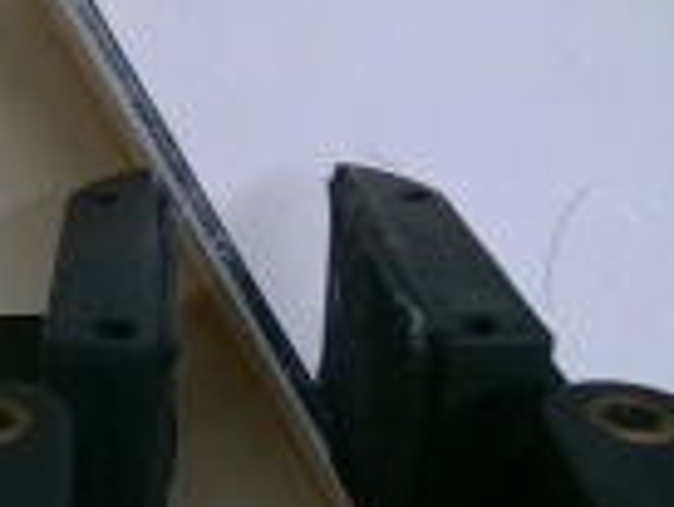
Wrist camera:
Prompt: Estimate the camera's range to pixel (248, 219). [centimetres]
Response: Approximately 11.4 centimetres

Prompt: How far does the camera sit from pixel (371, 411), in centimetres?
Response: Approximately 8.6 centimetres

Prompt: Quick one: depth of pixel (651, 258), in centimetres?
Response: Approximately 14.7 centimetres

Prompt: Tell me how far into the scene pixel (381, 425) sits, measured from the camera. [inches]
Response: Approximately 3.3 inches

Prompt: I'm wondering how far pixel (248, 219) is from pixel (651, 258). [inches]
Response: Approximately 2.4 inches

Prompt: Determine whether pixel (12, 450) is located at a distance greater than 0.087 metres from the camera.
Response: No

